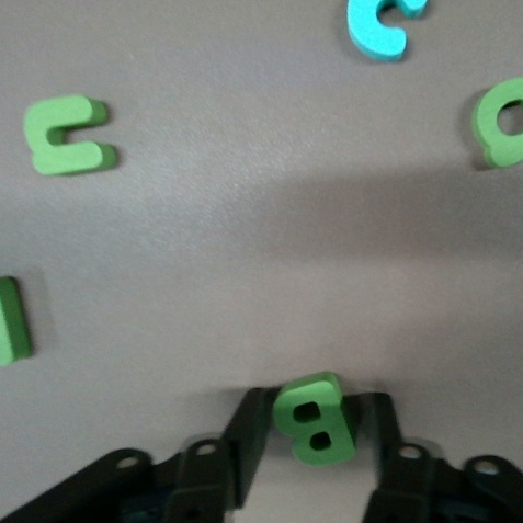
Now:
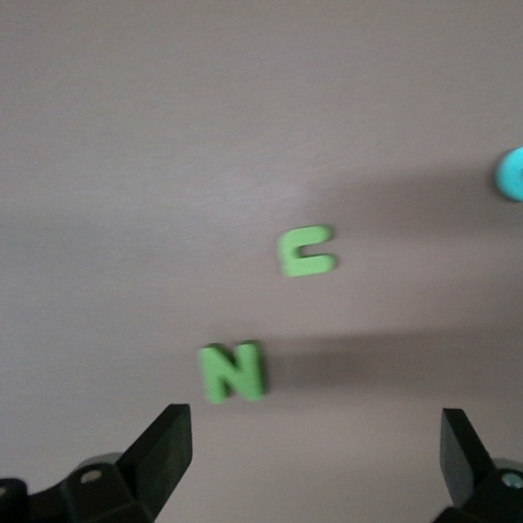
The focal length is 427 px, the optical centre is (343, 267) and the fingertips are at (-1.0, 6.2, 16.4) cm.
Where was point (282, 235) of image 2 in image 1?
[30, 107]
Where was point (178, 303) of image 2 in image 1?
out of view
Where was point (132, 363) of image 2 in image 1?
out of view
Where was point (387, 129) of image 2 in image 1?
out of view
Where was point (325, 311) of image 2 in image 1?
[104, 229]
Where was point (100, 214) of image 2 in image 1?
out of view
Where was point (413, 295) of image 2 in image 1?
[232, 204]
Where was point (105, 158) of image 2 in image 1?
out of view
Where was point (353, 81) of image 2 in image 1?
out of view
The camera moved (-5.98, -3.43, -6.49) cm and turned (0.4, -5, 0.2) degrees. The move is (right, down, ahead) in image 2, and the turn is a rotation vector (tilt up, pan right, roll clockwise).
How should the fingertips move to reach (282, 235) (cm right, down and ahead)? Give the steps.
Match in image 1: (30, 107)
Lens distortion: small
Without the rotation = (30, 107) rotated by (-0.4, 5, -0.2) degrees = (84, 120)
Parallax in x = 84 − 282 = -198 px
Pixels from centre = 84 − 343 = -259 px
Depth = (focal length × move right − pixels from centre × move ahead) / parallax = (427 × (-5.98) − (-259) × (-6.49)) / (-198) = (-2553.46 − 1680.91) / (-198) = -4234.37 / (-198) = 21.4 cm
Right of the camera = (x − centre x) × depth / focal length = (282 − 343) × 21.4 / 427 = -3.1 cm
Down from the camera = (y − centre y) × depth / focal length = (235 − 267) × 21.4 / 427 = -1.6 cm
From the fingertips = (right, down, depth) − fingertips = (-3.1, -1.6, 21.4) − (-1.0, 6.2, 16.4) = (-2.1, -7.8, 5.0) cm
Between the fingers? no
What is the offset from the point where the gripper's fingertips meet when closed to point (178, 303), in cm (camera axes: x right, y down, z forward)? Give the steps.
Match in image 1: out of view, so can't triangulate
Estimated depth ≈ 22.4 cm
Right of the camera = (x − centre x) × depth / focal length = (178 − 343) × 22.4 / 427 = -8.7 cm
Down from the camera = (y − centre y) × depth / focal length = (303 − 267) × 22.4 / 427 = 1.9 cm
From the fingertips = (right, down, depth) − fingertips = (-8.7, 1.9, 22.4) − (-1.0, 6.2, 16.4) = (-7.7, -4.3, 6.0) cm
Between the fingers? no
